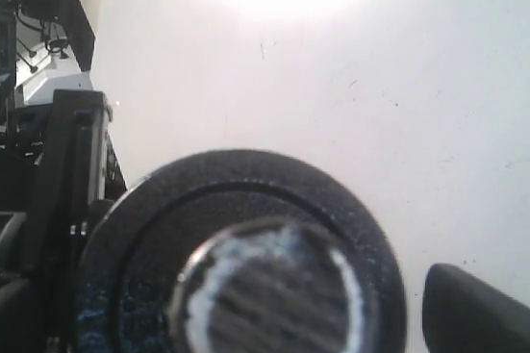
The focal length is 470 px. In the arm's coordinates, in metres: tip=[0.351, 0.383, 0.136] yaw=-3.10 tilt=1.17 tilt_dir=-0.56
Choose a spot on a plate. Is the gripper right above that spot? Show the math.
Plate: pixel (126, 311)
Going straight down, the gripper lands at: (511, 323)
Offset right in the image ≈ 0.013 m, after correcting for the viewing angle (in raw pixels, the point is left of the landing spot)
Offset up in the image ≈ 0.004 m
Image right, in the arm's axes = (cos(yaw), sin(yaw)) = (cos(-3.10), sin(-3.10)) = (-0.999, -0.042)
Image up, in the arm's axes = (-sin(yaw), cos(yaw)) = (0.042, -0.999)
Move = offset right × image right + offset up × image up = 0.013 × (-0.999, -0.042) + 0.004 × (0.042, -0.999) = (-0.013, -0.005) m
Goal = tip + move = (0.351, 0.383) + (-0.013, -0.005) = (0.338, 0.378) m
Length of the move = √((-0.013)² + (-0.005)²) = 0.014 m
Lined up (within 0.02 m)? 0.014 < 0.02, so yes
